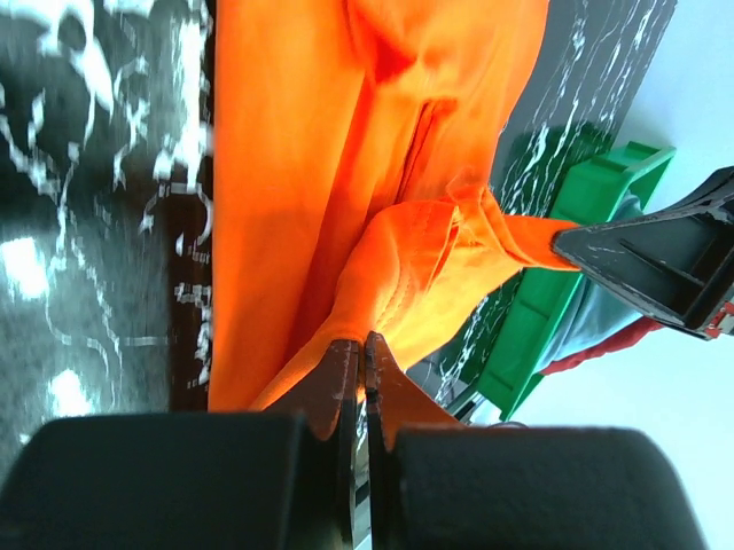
### Between pixel x=72, y=135 and pixel x=564, y=211, what's the distance?
A. 22.7 cm
B. 96.3 cm
C. 46.8 cm
C

### Is pixel x=117, y=322 nearer the camera than pixel x=234, y=331 is?
A. No
B. Yes
B

### Pixel x=532, y=180 or pixel x=72, y=135: which one is nearer the camera?
A. pixel x=72, y=135
B. pixel x=532, y=180
A

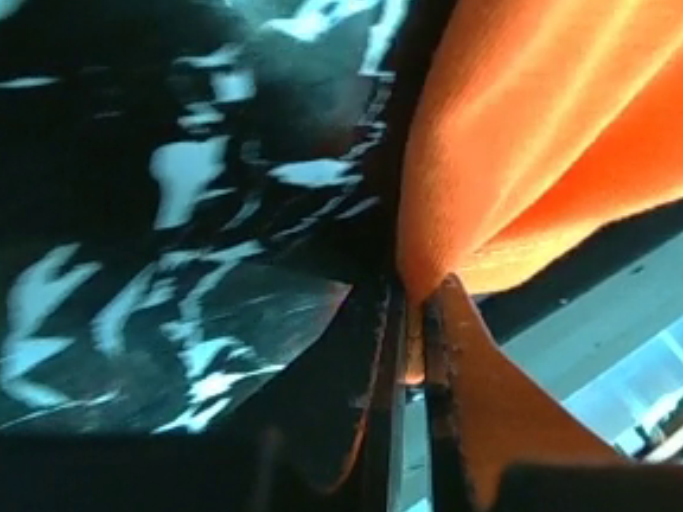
### Between pixel x=257, y=169 and pixel x=677, y=174, what's the distance?
A. 31.8 cm
B. 15.5 cm
C. 7.6 cm
C

### Is pixel x=79, y=65 nearer the camera than pixel x=418, y=150 is?
A. Yes
B. No
A

### Pixel x=257, y=169 or pixel x=487, y=233: which one is nearer the camera?
A. pixel x=487, y=233
B. pixel x=257, y=169
B

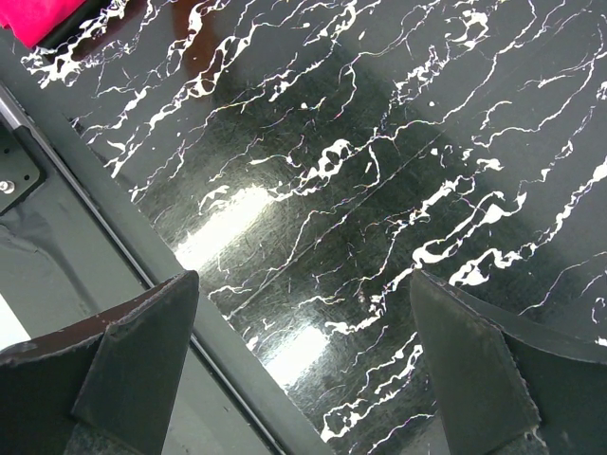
### Between pixel x=439, y=43 and pixel x=389, y=87, what's the distance?
A. 6.9 cm
B. 4.5 cm
C. 3.0 cm
A

### Is pixel x=120, y=391 nearer the camera than pixel x=439, y=43 is?
A. Yes
B. No
A

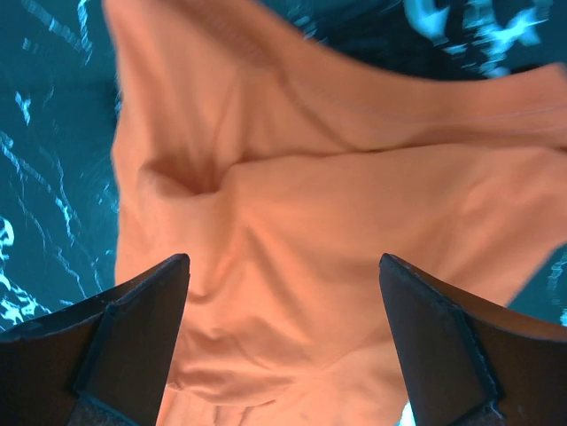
### Between pixel x=101, y=112 and pixel x=201, y=75, what's the distance?
A. 13.6 cm
B. 7.4 cm
B

### Is pixel x=110, y=405 nearer the camera than pixel x=413, y=188 is?
A. Yes
B. No
A

